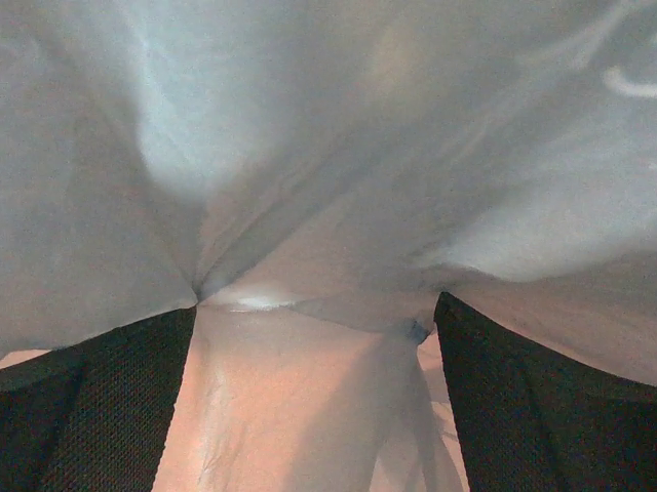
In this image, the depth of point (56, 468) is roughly 8cm.
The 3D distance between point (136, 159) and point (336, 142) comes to 6cm.
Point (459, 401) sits 12cm from the camera.
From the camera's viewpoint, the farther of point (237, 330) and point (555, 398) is point (237, 330).
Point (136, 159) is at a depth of 12cm.
